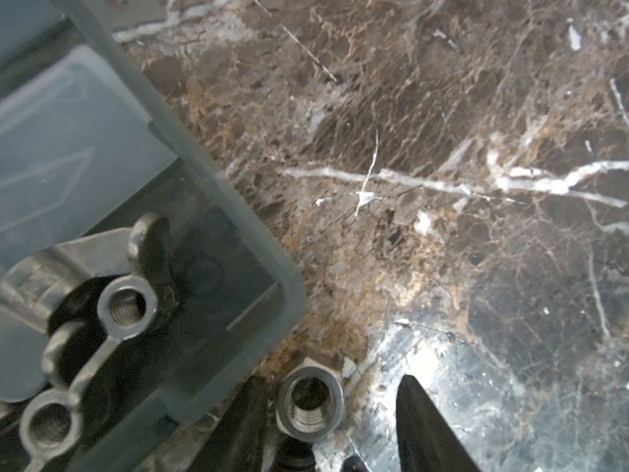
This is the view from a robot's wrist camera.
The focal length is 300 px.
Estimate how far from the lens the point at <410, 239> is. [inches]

4.7 inches

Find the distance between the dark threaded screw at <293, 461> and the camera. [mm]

103 millimeters

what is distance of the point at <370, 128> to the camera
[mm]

122 millimeters

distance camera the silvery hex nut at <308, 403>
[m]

0.114 meters

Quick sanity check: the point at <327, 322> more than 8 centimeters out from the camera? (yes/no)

Yes

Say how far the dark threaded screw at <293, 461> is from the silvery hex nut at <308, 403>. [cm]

1.7 centimeters

